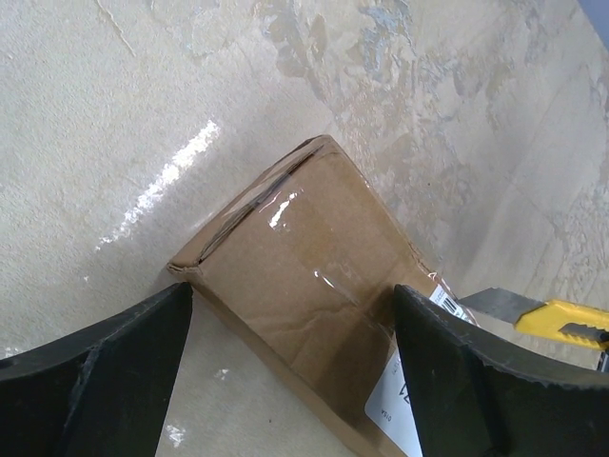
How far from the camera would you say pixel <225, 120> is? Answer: 0.193m
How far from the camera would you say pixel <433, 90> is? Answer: 0.265m
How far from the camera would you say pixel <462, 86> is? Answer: 0.279m
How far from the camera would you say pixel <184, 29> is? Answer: 0.187m
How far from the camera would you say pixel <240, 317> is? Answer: 0.117m
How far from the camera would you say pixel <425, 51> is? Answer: 0.264m
